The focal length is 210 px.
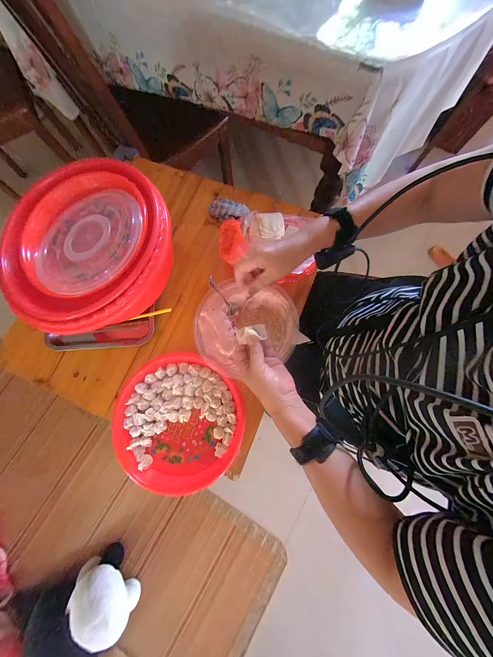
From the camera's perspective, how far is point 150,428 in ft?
1.522

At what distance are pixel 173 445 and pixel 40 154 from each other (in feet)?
7.071

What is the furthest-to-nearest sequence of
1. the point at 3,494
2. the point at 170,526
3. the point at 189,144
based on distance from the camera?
the point at 3,494
the point at 170,526
the point at 189,144

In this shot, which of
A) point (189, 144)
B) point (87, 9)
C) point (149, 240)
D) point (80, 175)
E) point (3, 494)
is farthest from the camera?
point (3, 494)

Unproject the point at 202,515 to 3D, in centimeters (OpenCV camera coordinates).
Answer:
(-20.7, 88.2, 98.6)

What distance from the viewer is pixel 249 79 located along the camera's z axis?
19.79 inches

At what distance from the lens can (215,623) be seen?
2.948ft

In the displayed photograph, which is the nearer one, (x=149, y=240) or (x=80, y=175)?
(x=149, y=240)

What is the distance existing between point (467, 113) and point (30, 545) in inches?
130.76

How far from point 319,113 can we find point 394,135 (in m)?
0.231

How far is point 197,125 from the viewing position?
0.798 m

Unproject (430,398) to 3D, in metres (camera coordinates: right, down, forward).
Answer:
(0.202, 0.077, 0.230)

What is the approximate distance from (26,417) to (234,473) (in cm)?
144.6

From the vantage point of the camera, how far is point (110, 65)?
2.132ft

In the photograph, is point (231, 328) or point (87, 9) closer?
point (231, 328)

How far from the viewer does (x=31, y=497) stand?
1.136 meters

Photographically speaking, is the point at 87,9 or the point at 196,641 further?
the point at 196,641

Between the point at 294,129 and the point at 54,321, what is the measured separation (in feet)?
2.327

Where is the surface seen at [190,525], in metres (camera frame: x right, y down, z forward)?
(-0.263, 0.917, 0.977)

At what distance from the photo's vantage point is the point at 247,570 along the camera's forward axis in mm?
924

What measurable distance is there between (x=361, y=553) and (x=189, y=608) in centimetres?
124.4

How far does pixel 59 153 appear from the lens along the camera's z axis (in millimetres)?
1445

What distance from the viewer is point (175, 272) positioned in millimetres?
548
